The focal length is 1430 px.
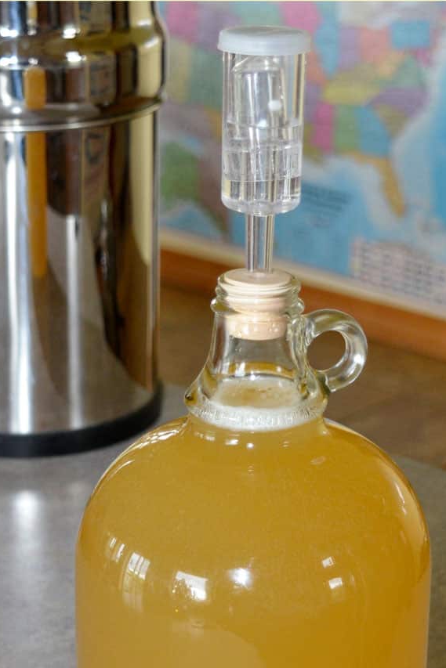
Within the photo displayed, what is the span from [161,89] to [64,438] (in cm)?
41

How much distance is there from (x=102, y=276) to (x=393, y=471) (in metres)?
0.88

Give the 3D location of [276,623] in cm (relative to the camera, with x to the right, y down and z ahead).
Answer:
(3, 14, 68)

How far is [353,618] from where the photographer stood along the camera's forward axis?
27.3 inches

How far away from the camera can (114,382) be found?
63.8 inches

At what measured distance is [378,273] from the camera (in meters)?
2.49

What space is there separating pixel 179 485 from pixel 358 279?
1.84 meters

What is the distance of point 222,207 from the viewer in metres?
2.65

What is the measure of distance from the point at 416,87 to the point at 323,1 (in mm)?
226

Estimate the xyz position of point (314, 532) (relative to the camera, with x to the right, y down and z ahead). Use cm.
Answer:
(4, 10, 69)

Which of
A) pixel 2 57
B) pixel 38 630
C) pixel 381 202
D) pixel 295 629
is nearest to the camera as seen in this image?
pixel 295 629

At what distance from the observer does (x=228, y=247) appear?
2683 millimetres

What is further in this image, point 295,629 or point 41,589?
point 41,589

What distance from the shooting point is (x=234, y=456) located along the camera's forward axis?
0.71 meters

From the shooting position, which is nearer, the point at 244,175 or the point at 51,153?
the point at 244,175

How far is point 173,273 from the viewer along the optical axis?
2.76 m

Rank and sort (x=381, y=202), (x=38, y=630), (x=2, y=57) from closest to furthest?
(x=38, y=630) < (x=2, y=57) < (x=381, y=202)

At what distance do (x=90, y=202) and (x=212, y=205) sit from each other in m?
1.12

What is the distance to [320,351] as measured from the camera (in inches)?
93.0

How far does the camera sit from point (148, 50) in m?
1.55

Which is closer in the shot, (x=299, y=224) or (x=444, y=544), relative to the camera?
(x=444, y=544)

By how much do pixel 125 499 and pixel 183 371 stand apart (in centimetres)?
153

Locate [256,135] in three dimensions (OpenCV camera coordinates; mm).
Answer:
(16, -94, 678)
